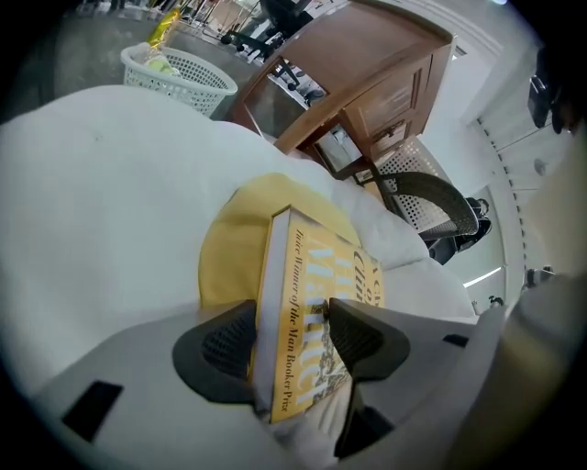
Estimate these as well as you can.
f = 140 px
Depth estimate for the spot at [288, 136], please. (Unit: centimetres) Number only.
32.7
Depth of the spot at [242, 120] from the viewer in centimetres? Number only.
42.2
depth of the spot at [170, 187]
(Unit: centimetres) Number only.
10.6
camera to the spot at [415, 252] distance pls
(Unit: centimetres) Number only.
34.7
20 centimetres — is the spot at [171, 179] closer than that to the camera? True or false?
true
